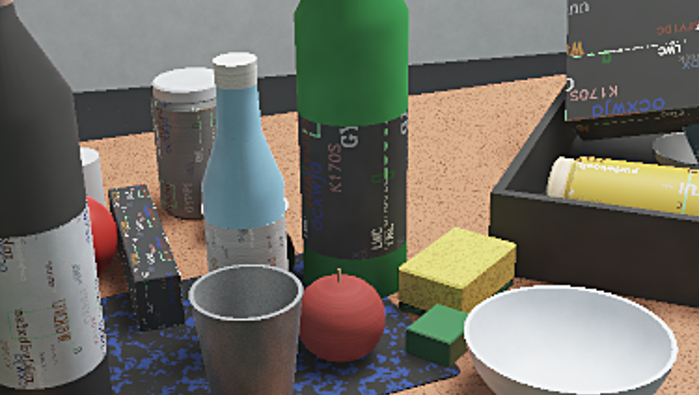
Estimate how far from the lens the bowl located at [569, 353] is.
Somewhere near 800 mm.

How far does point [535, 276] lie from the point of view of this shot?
Its depth is about 916 mm.

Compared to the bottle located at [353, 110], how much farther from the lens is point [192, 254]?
155 mm.

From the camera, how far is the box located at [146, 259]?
About 854 mm.

